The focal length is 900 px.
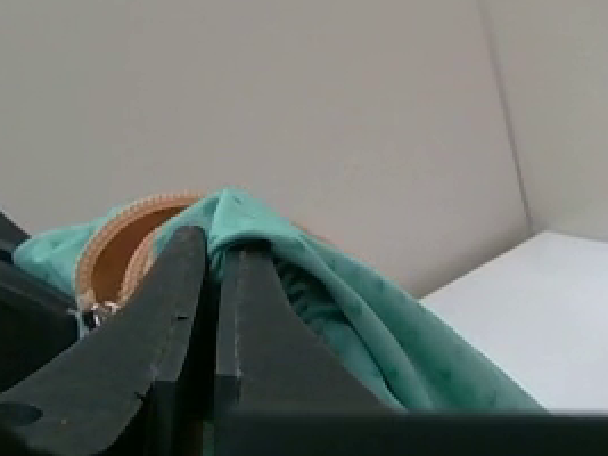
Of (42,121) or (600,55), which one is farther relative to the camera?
(600,55)

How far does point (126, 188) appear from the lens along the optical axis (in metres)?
0.809

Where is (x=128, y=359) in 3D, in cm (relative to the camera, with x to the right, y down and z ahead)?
(-1.8, 1.3, 9.0)

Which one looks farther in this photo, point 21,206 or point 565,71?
point 565,71

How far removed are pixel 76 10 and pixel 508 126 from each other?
20.88 inches

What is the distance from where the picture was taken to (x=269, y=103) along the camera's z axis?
878mm

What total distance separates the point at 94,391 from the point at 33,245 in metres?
0.117

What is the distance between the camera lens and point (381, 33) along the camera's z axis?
3.078 feet

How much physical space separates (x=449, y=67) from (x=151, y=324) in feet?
3.068

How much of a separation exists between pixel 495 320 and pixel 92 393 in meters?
0.848

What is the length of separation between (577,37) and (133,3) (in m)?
0.452

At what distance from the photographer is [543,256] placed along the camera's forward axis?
1.008 meters

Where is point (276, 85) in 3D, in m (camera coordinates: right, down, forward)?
(-0.028, -0.142, 0.879)

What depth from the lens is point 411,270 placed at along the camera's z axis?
39.65 inches

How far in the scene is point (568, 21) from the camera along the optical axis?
2.996 feet

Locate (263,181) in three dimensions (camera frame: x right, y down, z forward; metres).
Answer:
(-0.042, -0.047, 0.888)

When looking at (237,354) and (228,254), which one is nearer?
(237,354)

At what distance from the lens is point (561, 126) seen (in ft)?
3.225

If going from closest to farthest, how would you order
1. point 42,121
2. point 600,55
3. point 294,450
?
point 294,450 → point 42,121 → point 600,55

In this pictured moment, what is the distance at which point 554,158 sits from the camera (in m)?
1.010

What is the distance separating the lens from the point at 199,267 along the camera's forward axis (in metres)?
0.122

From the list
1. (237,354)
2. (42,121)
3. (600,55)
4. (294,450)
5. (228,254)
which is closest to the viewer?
(294,450)

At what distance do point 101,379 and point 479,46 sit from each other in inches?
38.69
